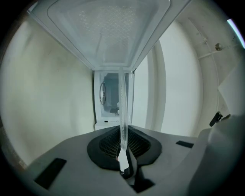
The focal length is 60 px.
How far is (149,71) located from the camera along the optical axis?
2.354 ft

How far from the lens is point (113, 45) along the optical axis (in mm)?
128

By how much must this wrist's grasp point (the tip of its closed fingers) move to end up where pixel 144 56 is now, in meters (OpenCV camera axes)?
(0.068, -0.200, 0.062)

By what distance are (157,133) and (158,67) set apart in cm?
92.7

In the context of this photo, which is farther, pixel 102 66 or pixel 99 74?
pixel 99 74

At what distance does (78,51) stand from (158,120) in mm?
955

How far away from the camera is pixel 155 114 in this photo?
0.76 meters

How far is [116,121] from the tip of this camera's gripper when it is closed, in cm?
27.7

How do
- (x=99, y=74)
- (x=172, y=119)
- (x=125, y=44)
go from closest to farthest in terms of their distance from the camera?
(x=125, y=44), (x=99, y=74), (x=172, y=119)

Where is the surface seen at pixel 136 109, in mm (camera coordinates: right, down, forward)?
(172, 139, 721)

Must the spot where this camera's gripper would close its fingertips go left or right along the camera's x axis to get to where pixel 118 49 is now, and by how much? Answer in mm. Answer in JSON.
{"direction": "left", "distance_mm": 24}

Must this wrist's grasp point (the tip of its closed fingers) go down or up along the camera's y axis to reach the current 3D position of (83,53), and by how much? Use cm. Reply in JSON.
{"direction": "up", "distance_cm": 20.5}

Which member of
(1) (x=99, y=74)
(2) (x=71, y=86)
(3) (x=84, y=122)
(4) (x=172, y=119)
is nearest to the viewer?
(2) (x=71, y=86)

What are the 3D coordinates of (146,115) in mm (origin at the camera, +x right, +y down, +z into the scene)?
(327, 239, 743)

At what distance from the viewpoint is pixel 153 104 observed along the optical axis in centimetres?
74.7

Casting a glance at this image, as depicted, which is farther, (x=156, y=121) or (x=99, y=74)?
(x=156, y=121)

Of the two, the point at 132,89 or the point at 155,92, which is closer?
the point at 132,89

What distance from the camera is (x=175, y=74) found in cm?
59.5

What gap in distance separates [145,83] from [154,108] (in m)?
0.37

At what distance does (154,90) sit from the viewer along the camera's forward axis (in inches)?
29.02

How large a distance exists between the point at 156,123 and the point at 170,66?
81.9 cm

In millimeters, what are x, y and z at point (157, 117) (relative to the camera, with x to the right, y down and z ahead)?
(480, 277, 721)

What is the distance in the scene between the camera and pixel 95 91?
1.074 ft

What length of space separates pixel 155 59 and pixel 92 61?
2.999 ft

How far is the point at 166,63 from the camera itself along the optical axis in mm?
572

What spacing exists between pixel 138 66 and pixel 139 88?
0.30 m

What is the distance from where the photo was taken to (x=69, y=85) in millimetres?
149
